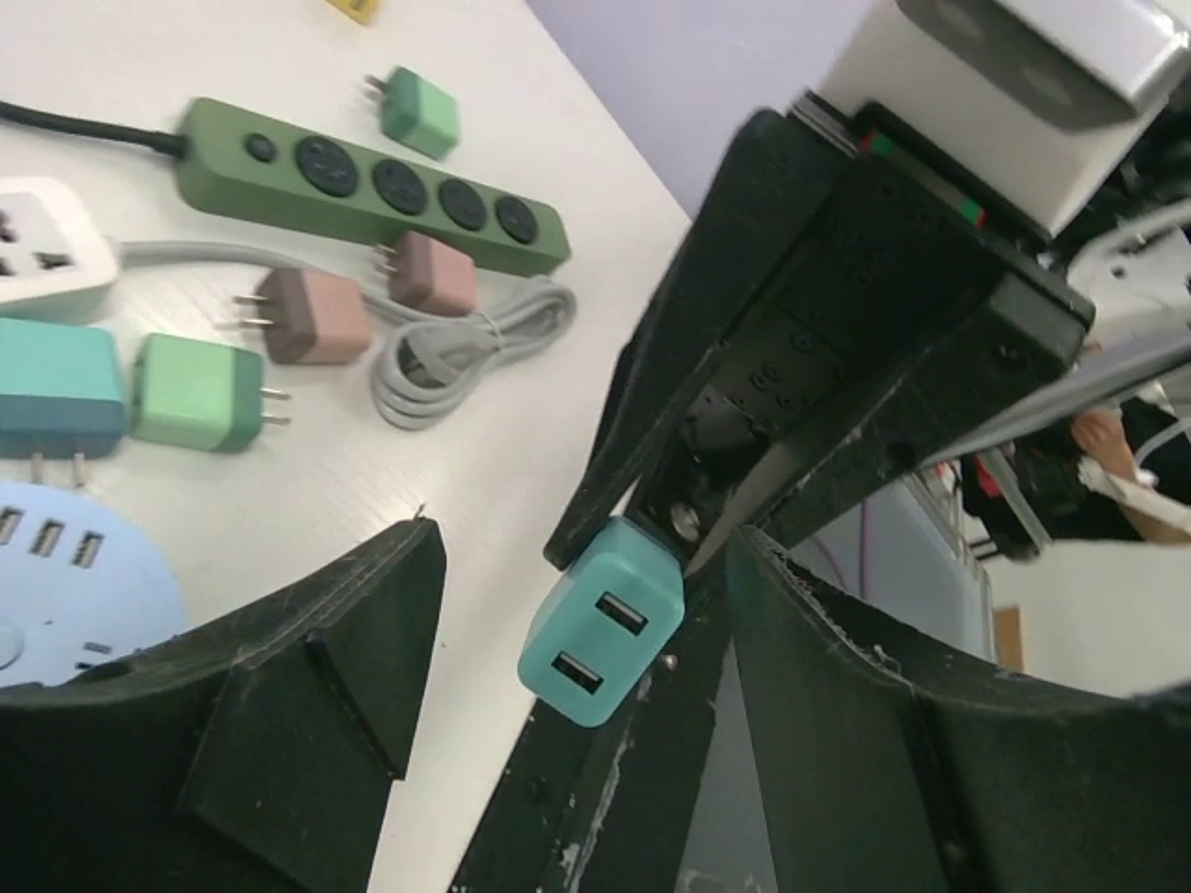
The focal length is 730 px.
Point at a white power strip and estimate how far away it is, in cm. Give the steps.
Location: (60, 268)
Edge pixels: (60, 183), (60, 319)
Size in the image = 319 − 183 = 136 px
True size ≈ 5.3 cm
Depth = focal length × true size ÷ size in the image = 730 × 5.3 ÷ 136 = 28.4 cm
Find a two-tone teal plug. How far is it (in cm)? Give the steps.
Location: (605, 622)
Edge pixels: (545, 700), (662, 548)
Size in the image = √((662 − 545)² + (700 − 548)²) = 192 px
True size ≈ 4.5 cm
Depth = focal length × true size ÷ size in the image = 730 × 4.5 ÷ 192 = 17.1 cm
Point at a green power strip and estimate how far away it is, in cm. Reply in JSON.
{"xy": [257, 168], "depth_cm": 35.1}
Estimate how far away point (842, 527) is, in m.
0.727
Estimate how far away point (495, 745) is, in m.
0.363
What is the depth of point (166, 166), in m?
0.348
